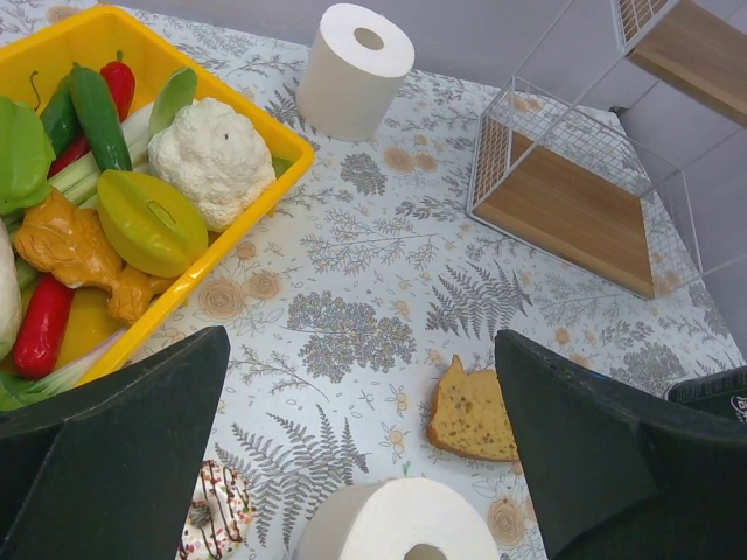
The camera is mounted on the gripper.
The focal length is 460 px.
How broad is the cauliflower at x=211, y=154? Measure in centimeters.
approx. 8.7 centimeters

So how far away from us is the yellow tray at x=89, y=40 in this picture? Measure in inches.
approx. 16.5 inches

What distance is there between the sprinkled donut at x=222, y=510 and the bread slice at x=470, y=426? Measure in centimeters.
approx. 22.2 centimeters

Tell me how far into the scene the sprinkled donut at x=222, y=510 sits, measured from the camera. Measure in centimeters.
approx. 30.8 centimeters

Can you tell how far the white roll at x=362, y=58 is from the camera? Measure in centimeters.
approx. 46.7 centimeters

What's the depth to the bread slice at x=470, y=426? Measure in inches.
approx. 16.3 inches

